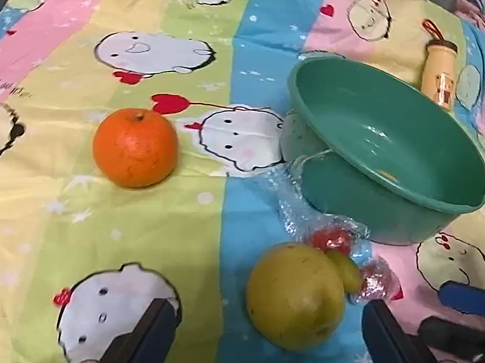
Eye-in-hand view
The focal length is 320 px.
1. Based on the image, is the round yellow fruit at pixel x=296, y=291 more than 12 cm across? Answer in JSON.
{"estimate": false}
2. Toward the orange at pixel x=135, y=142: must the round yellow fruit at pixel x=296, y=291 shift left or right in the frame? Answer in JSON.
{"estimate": "left"}
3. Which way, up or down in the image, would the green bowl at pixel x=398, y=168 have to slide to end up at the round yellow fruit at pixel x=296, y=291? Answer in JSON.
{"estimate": "down"}
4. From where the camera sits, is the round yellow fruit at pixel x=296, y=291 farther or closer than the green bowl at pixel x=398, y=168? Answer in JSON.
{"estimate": "closer"}
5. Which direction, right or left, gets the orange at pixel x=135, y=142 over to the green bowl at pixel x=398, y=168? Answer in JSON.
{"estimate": "right"}
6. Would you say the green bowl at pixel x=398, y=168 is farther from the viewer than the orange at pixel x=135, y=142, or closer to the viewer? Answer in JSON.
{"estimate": "farther"}
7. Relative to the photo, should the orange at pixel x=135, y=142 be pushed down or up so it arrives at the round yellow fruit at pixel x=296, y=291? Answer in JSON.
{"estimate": "down"}
